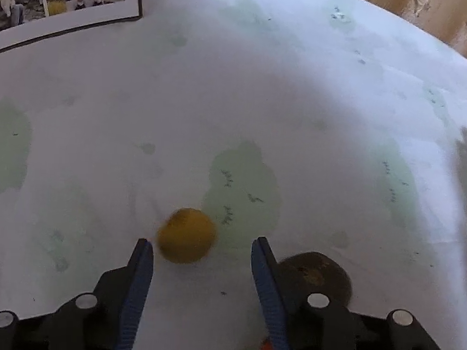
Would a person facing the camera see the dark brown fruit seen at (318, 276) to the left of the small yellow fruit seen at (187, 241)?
Yes
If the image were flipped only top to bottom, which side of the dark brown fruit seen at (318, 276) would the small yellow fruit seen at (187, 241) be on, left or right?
Left
